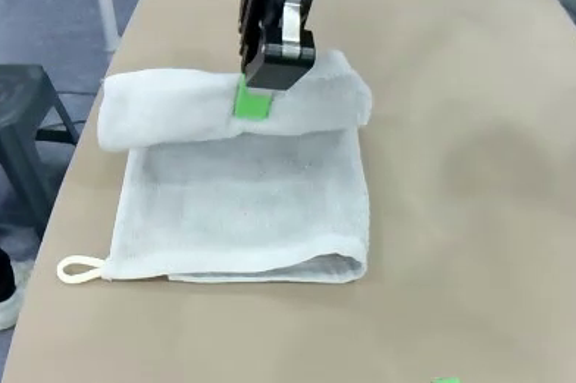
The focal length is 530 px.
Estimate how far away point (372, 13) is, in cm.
59.5
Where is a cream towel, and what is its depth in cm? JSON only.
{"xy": [241, 192], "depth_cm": 42.8}
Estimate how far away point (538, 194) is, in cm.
44.4
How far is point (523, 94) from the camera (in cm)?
52.7
